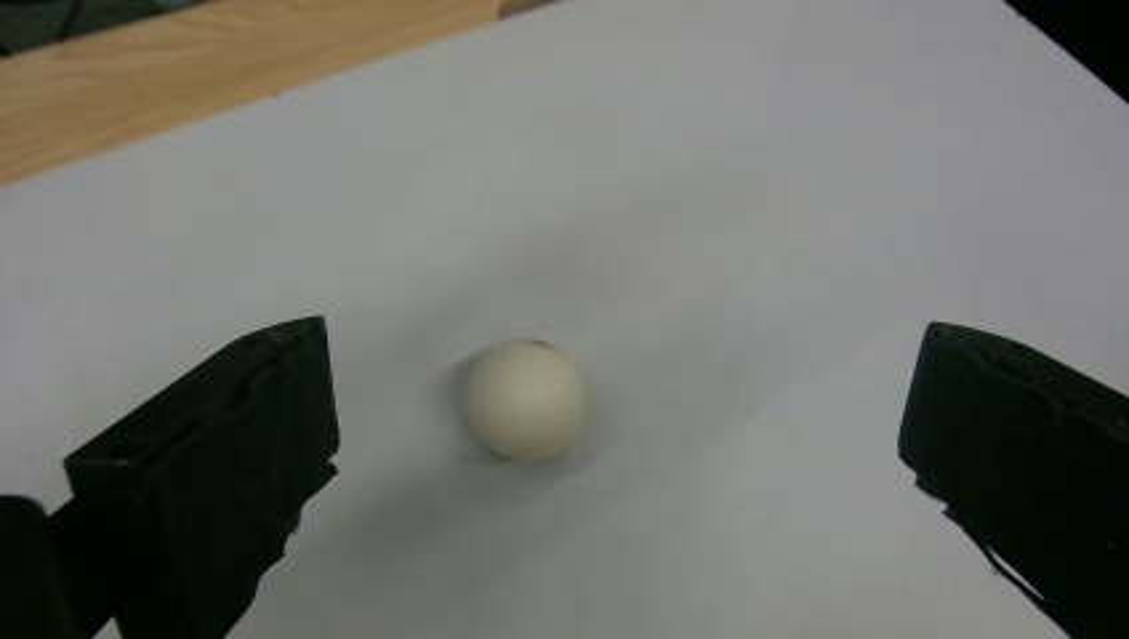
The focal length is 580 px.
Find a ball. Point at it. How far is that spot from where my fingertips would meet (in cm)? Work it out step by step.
Where the fingertips would meet: at (613, 358), depth: about 11.4 cm
Ball: at (525, 400), depth: about 18.0 cm
Forward = object depth - fingertip depth = 18.0 - 11.4 = 6.6 cm
Right of the fingertips: about -2.2 cm
Down from the fingertips: about 1.7 cm
Distance = sqrt(forward^2 + right^2 + down^2) = sqrt(6.6^2 + (-2.2)^2 + 1.7^2) = 7.2 cm
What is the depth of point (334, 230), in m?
0.236
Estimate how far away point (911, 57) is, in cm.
31.5
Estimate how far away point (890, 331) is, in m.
0.244
